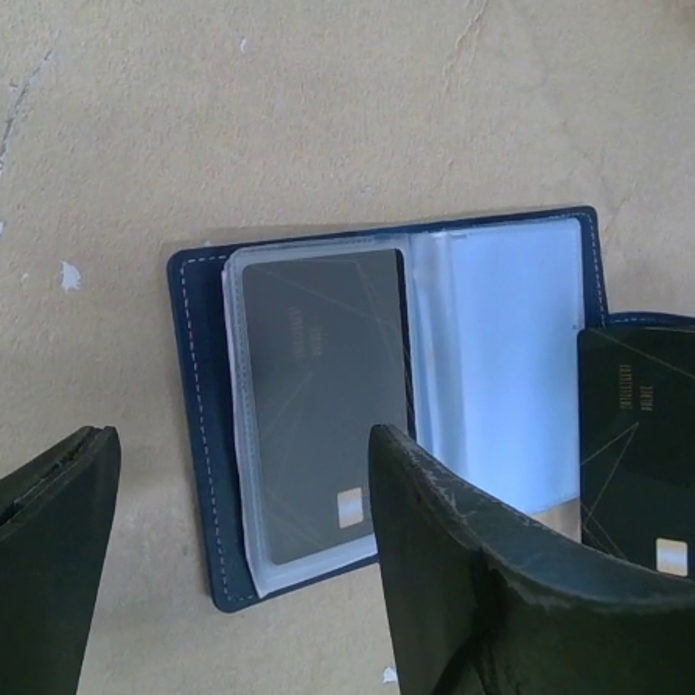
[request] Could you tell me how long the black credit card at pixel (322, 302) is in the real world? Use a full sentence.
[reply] At full length, the black credit card at pixel (322, 302) measures close to 8.5 centimeters.
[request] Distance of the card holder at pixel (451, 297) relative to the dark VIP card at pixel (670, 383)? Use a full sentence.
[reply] The distance separating the dark VIP card at pixel (670, 383) and the card holder at pixel (451, 297) is roughly 7.6 centimeters.
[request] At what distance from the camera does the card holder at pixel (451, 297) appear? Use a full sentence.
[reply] Looking through the camera, the card holder at pixel (451, 297) is about 20.6 centimeters away.
